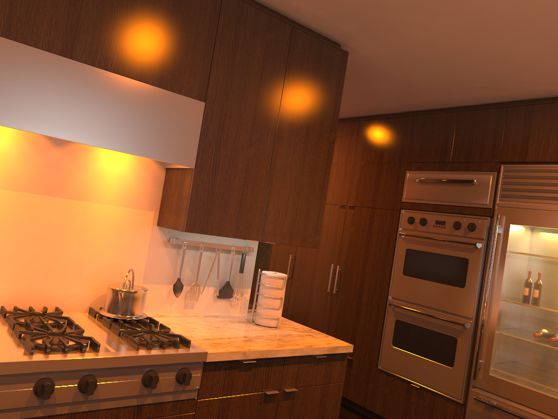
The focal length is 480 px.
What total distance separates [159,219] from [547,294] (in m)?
2.40

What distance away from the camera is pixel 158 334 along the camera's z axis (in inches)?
79.7

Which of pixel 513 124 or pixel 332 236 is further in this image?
pixel 332 236

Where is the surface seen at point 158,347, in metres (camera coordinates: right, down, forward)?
(-0.48, 0.55, 1.94)

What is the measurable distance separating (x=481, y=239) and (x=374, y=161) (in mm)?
1213

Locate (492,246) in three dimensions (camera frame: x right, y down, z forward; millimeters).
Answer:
(1438, 252, 3258)

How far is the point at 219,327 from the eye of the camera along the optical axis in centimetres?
247

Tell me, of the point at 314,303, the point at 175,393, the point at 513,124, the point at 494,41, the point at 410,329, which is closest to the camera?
the point at 175,393

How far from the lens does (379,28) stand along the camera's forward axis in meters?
2.58

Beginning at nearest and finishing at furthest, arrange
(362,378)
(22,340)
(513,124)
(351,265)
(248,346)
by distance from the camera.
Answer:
(22,340) < (248,346) < (513,124) < (362,378) < (351,265)

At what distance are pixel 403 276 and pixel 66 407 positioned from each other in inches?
110

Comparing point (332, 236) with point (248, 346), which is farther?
point (332, 236)

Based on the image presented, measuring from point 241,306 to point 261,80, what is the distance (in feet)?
4.31

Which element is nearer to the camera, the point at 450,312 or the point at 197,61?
the point at 197,61

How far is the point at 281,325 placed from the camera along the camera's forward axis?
2.74m

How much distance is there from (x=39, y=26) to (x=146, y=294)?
4.40 feet

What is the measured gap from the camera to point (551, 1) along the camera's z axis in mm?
2056

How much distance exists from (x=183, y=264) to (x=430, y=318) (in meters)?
1.98

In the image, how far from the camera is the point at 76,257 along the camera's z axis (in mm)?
2276

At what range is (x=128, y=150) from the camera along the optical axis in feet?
6.83

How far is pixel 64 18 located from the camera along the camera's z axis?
6.19ft

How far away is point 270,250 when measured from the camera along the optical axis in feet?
10.4

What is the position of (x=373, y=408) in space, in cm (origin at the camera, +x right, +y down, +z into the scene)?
(76, 160, 390)
